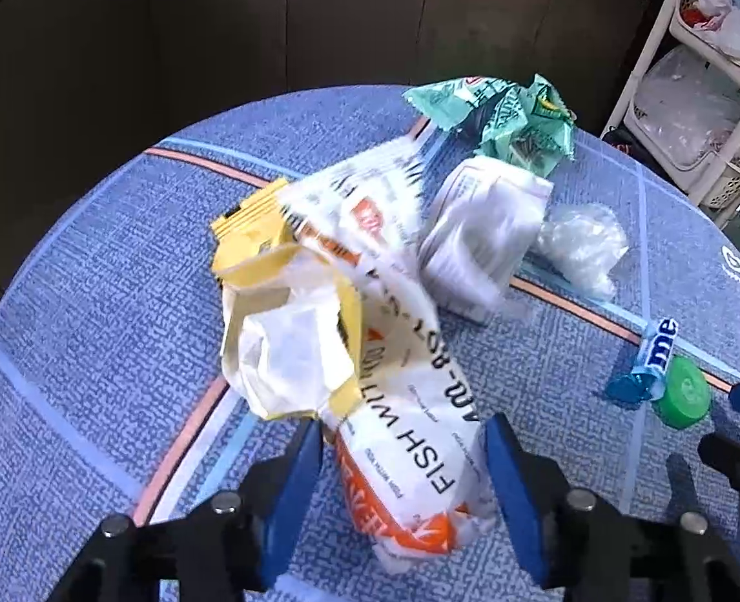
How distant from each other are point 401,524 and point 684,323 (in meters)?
0.20

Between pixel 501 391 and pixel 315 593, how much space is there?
0.349 feet

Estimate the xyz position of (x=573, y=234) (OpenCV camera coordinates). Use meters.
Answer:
(0.099, -0.034, 0.175)

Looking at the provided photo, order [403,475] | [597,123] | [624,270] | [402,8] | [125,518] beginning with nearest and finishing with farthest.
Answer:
[125,518]
[403,475]
[624,270]
[402,8]
[597,123]

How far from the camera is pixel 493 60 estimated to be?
2.827ft

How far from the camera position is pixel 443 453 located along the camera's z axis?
10.2 centimetres

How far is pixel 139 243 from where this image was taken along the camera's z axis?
180 mm

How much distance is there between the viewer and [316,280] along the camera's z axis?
0.394 ft

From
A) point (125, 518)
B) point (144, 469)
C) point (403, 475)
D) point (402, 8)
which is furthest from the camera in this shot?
point (402, 8)

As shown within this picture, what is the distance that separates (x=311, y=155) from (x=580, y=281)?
167mm

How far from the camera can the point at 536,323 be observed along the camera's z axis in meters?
0.17

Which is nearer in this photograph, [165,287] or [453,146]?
[165,287]

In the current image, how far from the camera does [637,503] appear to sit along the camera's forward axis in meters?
0.12

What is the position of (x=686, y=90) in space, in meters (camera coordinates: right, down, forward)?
(0.708, -0.508, 0.597)

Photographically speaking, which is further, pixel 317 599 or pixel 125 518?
pixel 317 599

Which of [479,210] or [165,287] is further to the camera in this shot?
[165,287]

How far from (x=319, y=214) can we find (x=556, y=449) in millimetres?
127

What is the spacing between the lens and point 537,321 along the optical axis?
0.17 metres

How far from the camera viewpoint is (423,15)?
2.453 ft

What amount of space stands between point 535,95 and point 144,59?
86.6cm

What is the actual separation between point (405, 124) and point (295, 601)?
0.27 metres

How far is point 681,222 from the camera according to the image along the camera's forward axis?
0.769 ft

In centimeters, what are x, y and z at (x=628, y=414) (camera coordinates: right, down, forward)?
(11.8, 5.1, 14.9)
